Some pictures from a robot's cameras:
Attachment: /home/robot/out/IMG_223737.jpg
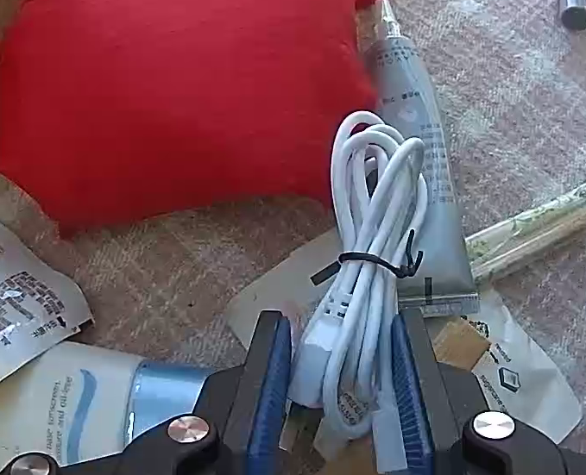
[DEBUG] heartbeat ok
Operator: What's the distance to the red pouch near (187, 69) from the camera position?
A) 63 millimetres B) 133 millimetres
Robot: B
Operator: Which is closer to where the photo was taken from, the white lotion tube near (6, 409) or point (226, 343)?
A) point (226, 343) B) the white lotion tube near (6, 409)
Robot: B
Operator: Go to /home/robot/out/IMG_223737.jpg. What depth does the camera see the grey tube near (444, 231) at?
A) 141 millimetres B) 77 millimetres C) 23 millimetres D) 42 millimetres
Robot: A
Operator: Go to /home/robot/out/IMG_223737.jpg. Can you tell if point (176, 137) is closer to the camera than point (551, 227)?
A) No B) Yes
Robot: B
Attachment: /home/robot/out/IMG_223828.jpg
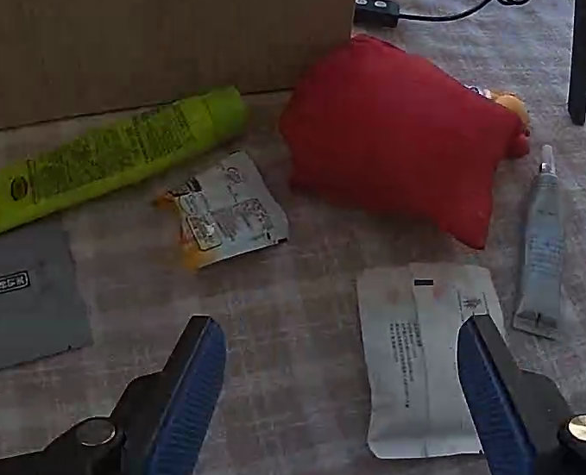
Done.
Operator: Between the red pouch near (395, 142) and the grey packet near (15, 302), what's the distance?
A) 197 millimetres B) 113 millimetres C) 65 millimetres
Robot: A
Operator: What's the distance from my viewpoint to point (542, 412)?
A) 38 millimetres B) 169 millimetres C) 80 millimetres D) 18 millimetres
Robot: C
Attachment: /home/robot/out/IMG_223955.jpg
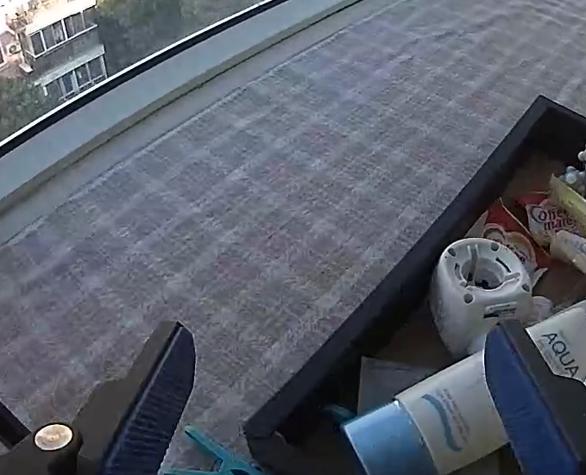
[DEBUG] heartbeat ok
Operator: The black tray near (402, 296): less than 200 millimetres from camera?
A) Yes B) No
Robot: B
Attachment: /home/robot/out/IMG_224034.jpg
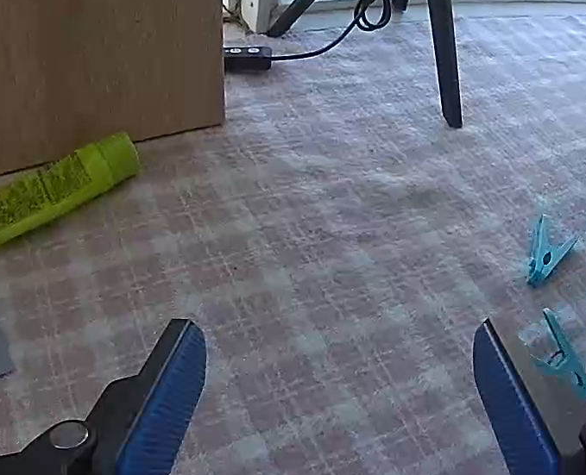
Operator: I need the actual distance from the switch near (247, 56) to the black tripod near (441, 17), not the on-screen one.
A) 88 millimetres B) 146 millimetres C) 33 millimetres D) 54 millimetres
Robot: B
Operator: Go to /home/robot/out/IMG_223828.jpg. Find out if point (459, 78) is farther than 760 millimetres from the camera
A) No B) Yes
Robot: A
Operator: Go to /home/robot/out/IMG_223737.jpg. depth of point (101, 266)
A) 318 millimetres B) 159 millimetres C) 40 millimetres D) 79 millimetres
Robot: B
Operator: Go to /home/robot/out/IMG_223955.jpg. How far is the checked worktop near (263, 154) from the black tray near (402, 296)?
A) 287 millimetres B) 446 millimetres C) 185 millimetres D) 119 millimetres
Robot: C
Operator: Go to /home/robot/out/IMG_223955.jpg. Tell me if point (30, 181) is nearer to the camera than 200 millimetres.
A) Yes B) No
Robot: B
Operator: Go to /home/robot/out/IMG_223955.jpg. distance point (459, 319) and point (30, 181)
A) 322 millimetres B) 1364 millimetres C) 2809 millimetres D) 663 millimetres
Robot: A
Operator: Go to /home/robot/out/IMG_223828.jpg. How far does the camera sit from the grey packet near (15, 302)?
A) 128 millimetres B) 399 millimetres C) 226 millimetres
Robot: C
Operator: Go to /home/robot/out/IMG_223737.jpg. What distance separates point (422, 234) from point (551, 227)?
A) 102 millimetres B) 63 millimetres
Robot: B
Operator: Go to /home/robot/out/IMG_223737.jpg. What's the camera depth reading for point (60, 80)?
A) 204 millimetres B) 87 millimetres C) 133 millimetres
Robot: C
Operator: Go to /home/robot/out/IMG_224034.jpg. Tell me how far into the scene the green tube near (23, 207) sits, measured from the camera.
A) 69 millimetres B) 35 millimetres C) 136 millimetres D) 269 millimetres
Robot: D
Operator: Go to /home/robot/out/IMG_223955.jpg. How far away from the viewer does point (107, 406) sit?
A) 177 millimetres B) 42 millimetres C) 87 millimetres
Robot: C
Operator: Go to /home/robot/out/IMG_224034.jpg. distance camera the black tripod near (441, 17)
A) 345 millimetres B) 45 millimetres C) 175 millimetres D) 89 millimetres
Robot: A
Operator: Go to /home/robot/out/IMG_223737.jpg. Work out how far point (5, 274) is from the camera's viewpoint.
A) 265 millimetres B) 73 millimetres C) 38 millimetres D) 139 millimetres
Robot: D
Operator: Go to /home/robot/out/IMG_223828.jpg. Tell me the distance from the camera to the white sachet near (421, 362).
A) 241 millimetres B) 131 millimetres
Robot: A
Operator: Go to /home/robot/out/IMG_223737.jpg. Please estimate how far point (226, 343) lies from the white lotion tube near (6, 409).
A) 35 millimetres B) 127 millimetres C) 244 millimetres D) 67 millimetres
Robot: D
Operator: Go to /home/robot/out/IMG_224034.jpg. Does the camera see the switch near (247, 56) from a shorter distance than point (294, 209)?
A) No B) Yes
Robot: A
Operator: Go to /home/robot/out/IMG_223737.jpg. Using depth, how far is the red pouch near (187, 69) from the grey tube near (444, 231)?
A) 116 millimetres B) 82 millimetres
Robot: B
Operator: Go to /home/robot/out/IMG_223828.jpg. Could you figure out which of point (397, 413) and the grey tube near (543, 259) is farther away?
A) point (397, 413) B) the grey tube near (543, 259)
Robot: B
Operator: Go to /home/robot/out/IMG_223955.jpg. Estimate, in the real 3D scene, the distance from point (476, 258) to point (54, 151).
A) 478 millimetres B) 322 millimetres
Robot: B
